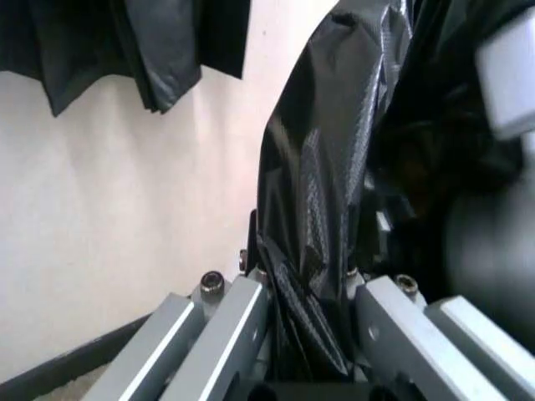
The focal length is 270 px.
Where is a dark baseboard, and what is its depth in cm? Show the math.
Position in the image: (56, 372)
Endpoints: (71, 351), (83, 374)
Apparent size = √((83 − 71)² + (374 − 351)²) = 26 px
Actual size ≈ 4.3 cm
Distance = focal length × actual size ÷ apparent size = 270 × 4.3 ÷ 26 = 44.7 cm
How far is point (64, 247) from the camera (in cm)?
37.6
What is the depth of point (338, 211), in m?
0.082
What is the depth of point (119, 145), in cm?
36.7
